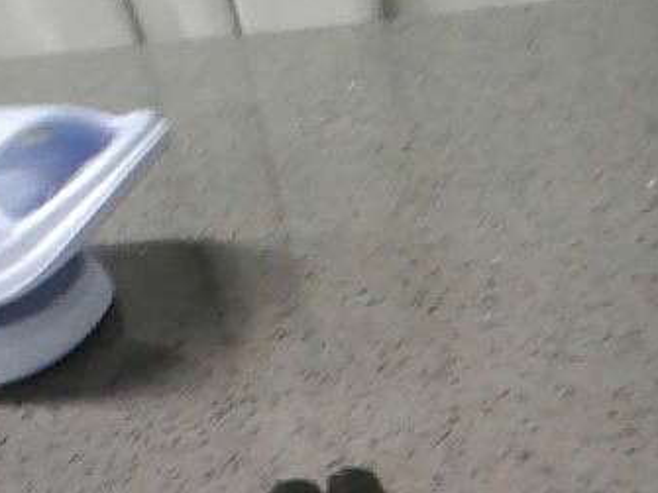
<question>Determine the additional camera distance of the point at (533, 183) over the point at (44, 142).</question>
<answer>65 mm</answer>
<question>Determine the additional camera distance of the point at (407, 195) over the point at (568, 395).</question>
<answer>125 mm</answer>
<question>Determine the additional camera distance of the point at (297, 109) over the point at (323, 393).</question>
<answer>197 mm</answer>
<question>How far is the point at (323, 393) to the point at (407, 195)?</question>
<answer>128 mm</answer>
<question>What's the distance to the point at (285, 211) from the camera position?</question>
<answer>438 mm</answer>
<question>I want to know how far the point at (533, 183) is from the point at (297, 109).</question>
<answer>160 mm</answer>
